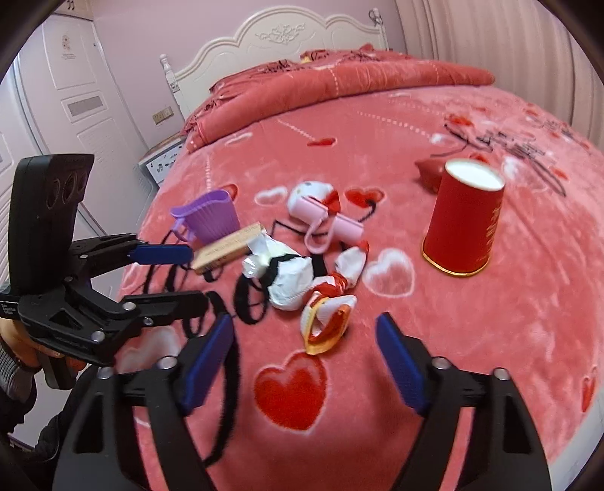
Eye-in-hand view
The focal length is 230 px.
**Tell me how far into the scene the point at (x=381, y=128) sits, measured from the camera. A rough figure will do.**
41 cm.

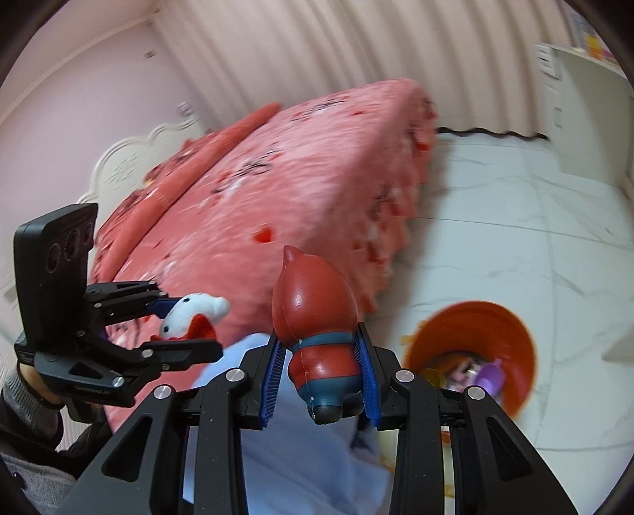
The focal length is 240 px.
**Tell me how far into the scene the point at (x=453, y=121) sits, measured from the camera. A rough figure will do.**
126 cm.

